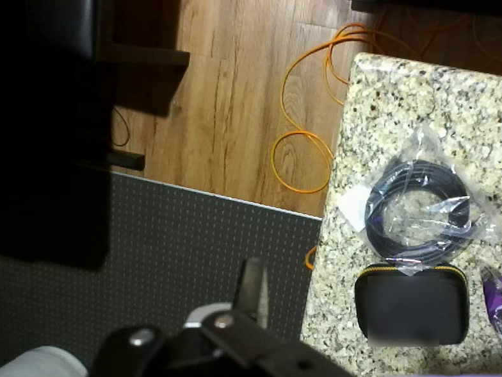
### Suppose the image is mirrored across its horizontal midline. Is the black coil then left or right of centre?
Right.

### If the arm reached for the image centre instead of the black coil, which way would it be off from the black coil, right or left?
Left.

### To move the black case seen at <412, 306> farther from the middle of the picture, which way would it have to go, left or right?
Right.

